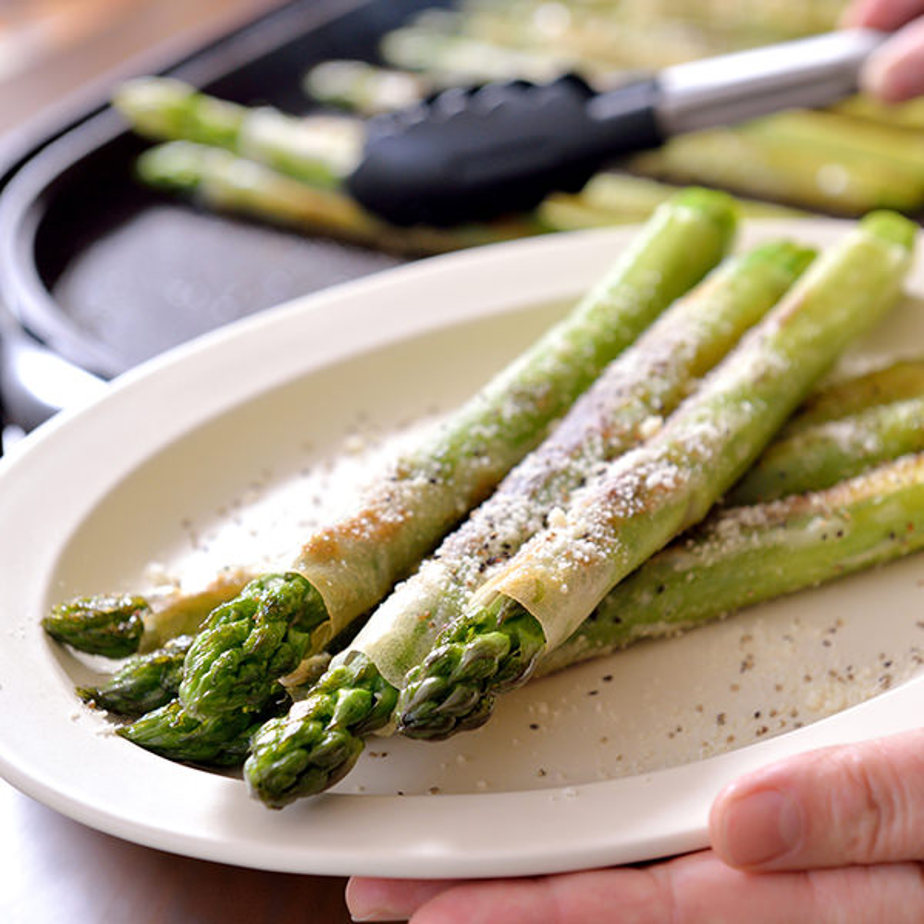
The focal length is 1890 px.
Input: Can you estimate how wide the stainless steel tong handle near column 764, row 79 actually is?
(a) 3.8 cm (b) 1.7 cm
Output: b
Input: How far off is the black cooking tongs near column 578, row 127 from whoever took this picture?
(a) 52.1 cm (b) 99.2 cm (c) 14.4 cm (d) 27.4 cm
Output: a
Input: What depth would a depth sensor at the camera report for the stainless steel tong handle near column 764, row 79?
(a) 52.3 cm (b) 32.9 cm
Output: a
